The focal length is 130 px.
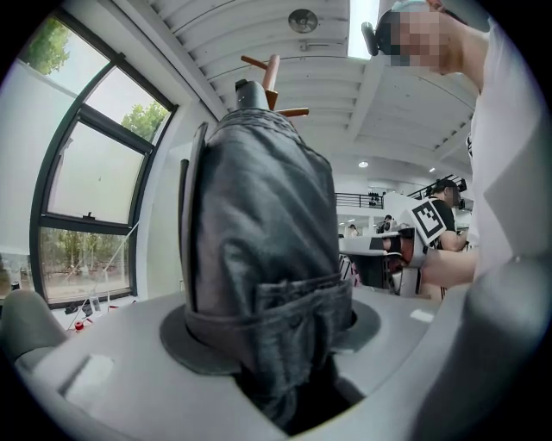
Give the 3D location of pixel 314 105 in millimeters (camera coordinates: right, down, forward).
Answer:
(558, -1625, 1469)

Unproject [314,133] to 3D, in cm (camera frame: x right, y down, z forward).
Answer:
(69.9, -152.7, 204.0)

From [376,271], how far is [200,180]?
29.3 centimetres

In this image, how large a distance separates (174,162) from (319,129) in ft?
7.239

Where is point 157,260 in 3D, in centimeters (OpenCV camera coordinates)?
(-91.1, 32.4, 77.6)

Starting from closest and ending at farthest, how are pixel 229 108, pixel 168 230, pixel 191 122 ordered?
1. pixel 168 230
2. pixel 191 122
3. pixel 229 108

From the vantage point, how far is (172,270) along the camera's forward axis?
0.727 meters

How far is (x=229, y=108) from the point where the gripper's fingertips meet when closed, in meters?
2.385

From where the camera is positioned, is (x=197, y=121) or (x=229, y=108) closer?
(x=197, y=121)

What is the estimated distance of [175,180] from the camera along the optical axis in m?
0.827

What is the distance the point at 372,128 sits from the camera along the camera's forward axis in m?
1.612

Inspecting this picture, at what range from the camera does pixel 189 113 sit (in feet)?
3.568

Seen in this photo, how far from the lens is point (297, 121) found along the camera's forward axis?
5.999ft

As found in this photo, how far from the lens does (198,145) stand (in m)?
0.062

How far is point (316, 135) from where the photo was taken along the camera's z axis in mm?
2067

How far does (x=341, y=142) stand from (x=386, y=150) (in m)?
0.892

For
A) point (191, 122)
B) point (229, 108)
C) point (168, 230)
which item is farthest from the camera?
point (229, 108)

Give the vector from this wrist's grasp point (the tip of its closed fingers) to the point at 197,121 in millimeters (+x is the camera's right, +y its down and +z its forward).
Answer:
(-977, -1284, 1149)

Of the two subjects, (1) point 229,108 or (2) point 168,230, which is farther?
(1) point 229,108

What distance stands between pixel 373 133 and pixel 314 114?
1112 millimetres

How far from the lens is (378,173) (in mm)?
7170

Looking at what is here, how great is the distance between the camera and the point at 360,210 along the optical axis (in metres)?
8.337

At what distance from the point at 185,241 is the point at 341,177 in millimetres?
9098

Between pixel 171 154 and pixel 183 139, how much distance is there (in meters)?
0.389
